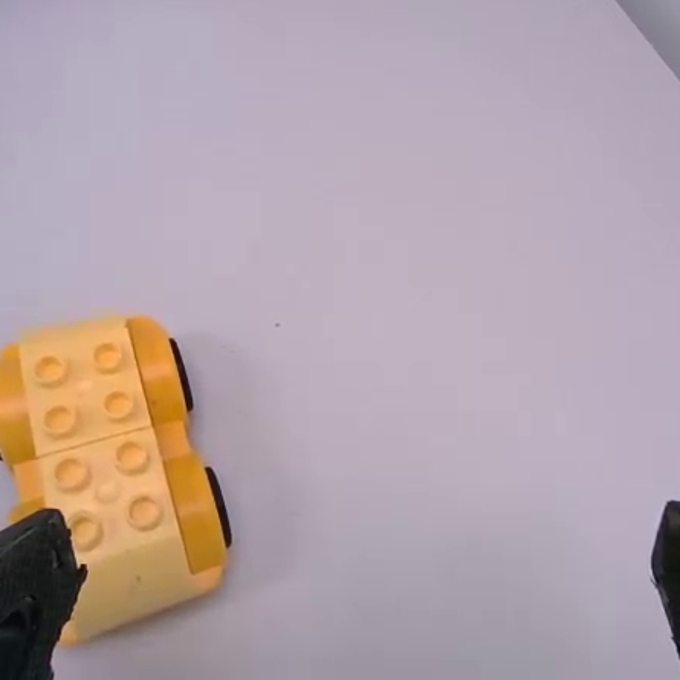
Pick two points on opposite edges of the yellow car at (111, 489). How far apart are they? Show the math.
Actual size ≈ 9.0 cm
Endpoints: (62, 326), (149, 616)
Size in pixels = sqrt((149 - 62)^2 + (616 - 326)^2) = 303 px
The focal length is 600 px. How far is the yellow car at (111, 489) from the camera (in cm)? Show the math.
Depth = focal length * actual size / size in pixels = 600 * 9.0 / 303 = 17.8 cm
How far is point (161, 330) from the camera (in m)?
0.204
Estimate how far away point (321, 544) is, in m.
0.208
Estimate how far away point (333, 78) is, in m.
0.324
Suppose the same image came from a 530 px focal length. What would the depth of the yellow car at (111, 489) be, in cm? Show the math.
Depth = focal length * actual size / size in pixels = 530 * 9.0 / 303 = 15.7 cm
